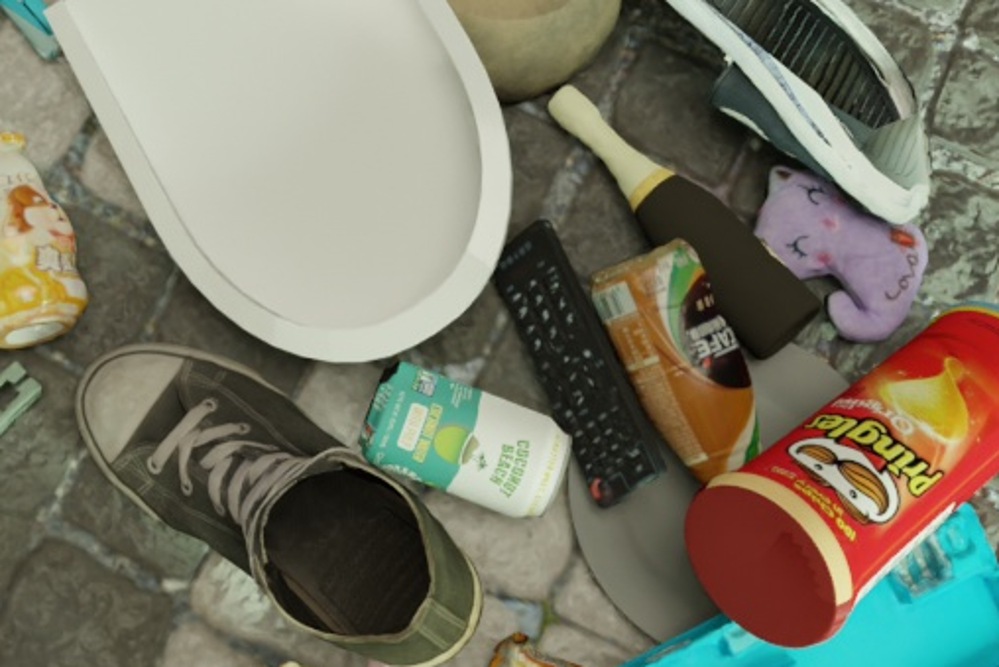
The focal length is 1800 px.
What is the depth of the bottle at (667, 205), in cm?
98.6
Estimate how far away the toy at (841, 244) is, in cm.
99.1
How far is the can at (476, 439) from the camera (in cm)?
92.9
